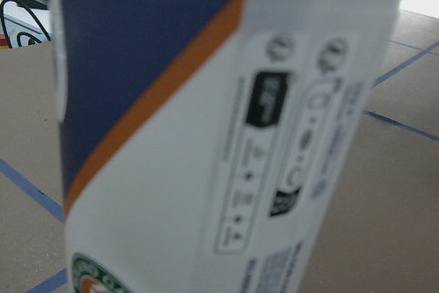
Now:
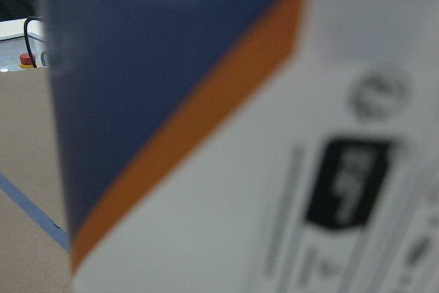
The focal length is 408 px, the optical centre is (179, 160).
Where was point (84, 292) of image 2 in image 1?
[81, 217]
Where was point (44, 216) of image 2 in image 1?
[29, 184]
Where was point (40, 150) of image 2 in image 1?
[22, 124]
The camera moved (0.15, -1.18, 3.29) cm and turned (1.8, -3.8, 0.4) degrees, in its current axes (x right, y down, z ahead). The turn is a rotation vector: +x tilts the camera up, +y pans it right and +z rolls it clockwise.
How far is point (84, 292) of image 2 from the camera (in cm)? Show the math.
In image 1: (81, 217)
Lens distortion: small
Corrected for the turn = (81, 217) rotated by (-1.8, 3.8, -0.4) degrees = (109, 230)
Shift in y = 230 − 292 = -62 px
Pixels from centre = 230 − 160 = 70 px
Depth = (focal length × move down − pixels from centre × move ahead) ÷ shift = (408 × (-1.18) − 70 × 3.29) ÷ (-62) = (-481.44 − 230.3) ÷ (-62) = -711.74 ÷ (-62) = 11.5 cm
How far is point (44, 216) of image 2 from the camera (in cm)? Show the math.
In image 1: (29, 184)
Lens distortion: small
Corrected for the turn = (29, 184) rotated by (-1.8, 3.8, -0.4) degrees = (59, 197)
Shift in y = 197 − 216 = -19 px
Pixels from centre = 197 − 160 = 37 px
Depth = (focal length × move down − pixels from centre × move ahead) ÷ shift = (408 × (-1.18) − 37 × 3.29) ÷ (-19) = (-481.44 − 121.73) ÷ (-19) = -603.17 ÷ (-19) = 31.7 cm
